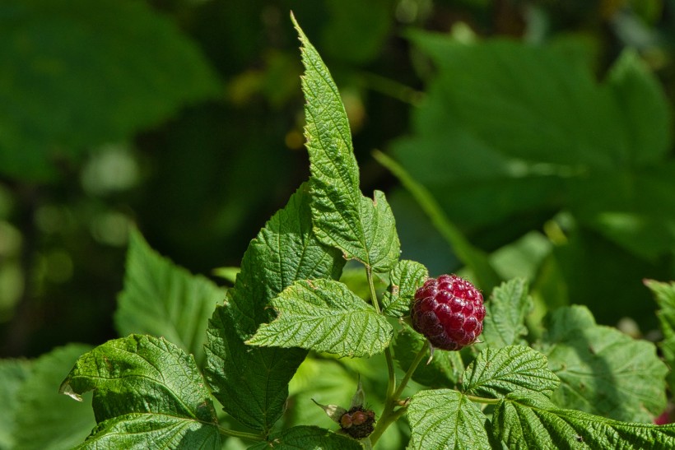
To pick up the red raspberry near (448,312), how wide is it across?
1.7 cm.

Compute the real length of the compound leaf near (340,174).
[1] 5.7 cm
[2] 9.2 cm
1

